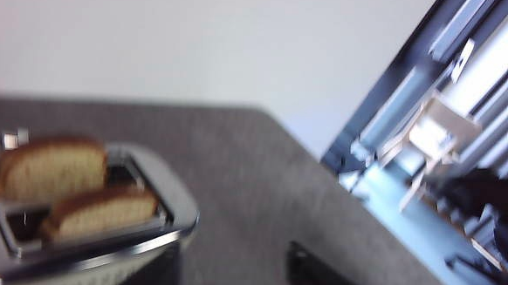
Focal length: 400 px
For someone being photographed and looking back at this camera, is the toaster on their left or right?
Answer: right
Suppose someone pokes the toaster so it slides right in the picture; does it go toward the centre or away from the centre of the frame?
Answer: toward the centre
